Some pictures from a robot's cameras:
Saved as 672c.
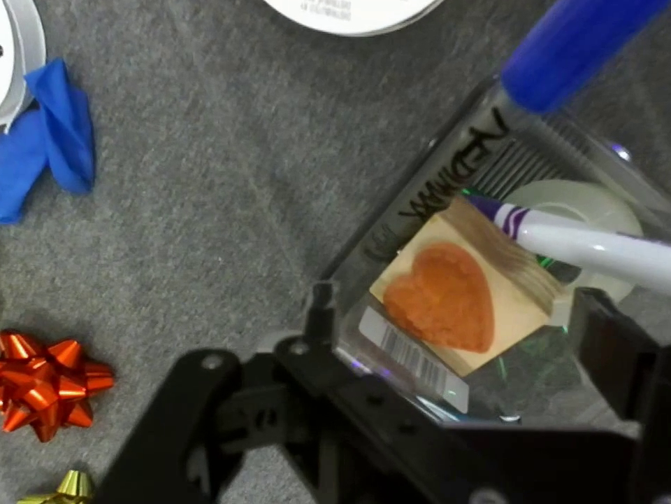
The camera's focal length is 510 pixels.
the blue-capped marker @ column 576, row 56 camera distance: 0.104 m
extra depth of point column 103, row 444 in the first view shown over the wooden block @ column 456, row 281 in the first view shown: 0.139 m
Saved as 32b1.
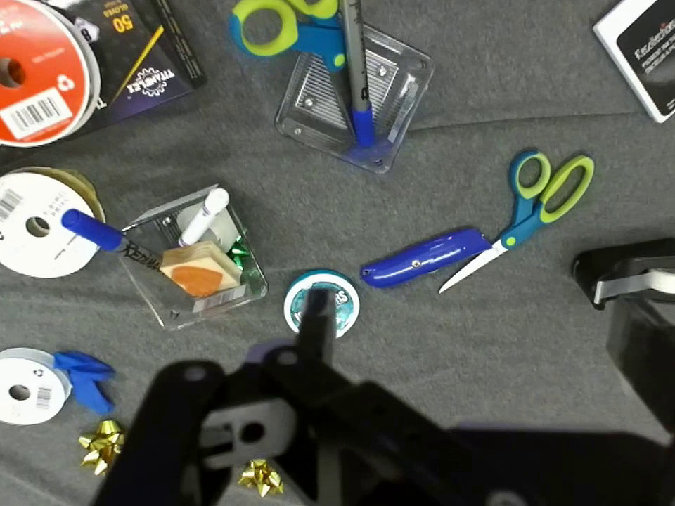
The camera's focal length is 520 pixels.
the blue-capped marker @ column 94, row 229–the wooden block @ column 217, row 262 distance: 0.100 m
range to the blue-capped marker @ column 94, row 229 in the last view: 0.394 m
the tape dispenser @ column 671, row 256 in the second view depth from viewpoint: 0.513 m
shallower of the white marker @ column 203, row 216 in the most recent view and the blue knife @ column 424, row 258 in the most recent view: the white marker
